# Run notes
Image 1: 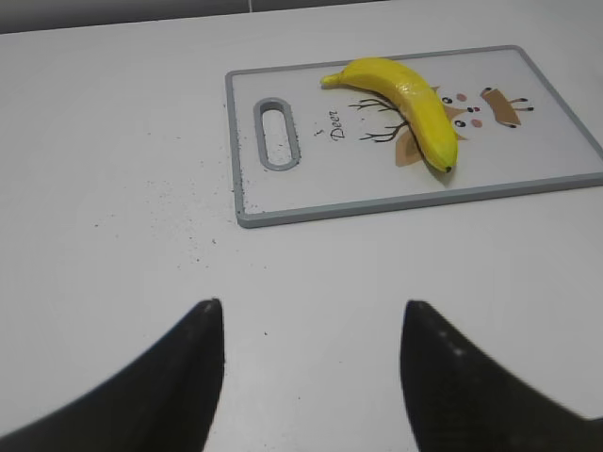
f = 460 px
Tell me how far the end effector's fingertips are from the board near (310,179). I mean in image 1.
32.1 cm
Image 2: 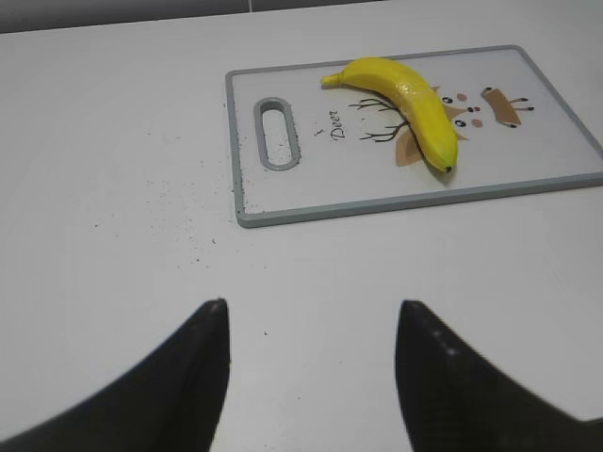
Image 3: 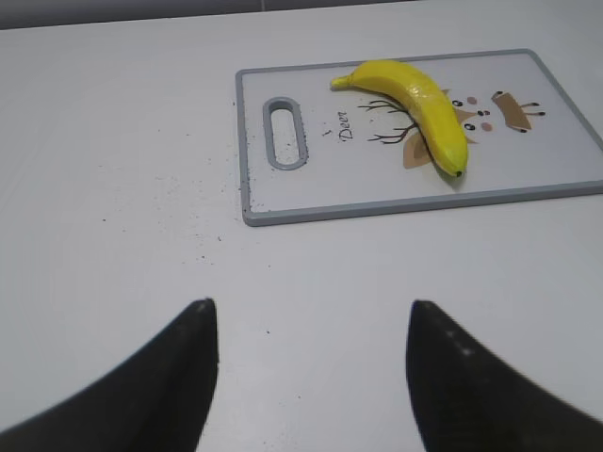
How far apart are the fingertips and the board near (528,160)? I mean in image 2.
39.4 cm
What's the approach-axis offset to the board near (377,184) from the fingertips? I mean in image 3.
31.0 cm
